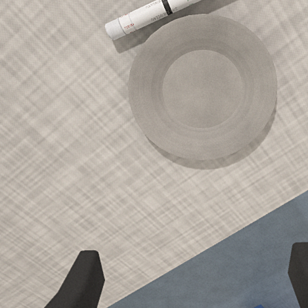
- jaw tips to the marker forward along the gripper's pointing direction: 21.0 cm
- distance from fingertips to the plate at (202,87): 22.2 cm
- wrist cam up-down from the tool axis to the marker: Up 7.1 cm
- the marker side relative to gripper (left/right): Left
